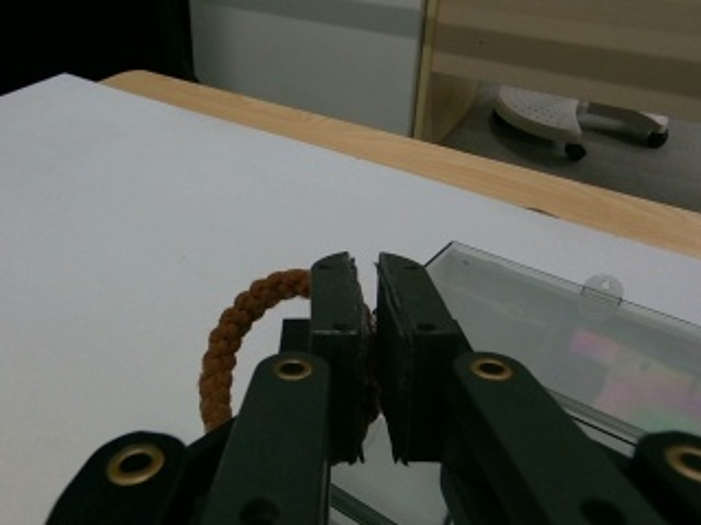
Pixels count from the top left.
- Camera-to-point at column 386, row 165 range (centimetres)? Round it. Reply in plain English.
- Roughly 43 centimeters.
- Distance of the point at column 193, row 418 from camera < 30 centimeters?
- Yes.
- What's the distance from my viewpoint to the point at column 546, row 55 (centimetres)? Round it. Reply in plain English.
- 122 centimeters.
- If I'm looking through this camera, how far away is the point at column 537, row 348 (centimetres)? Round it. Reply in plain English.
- About 25 centimeters.
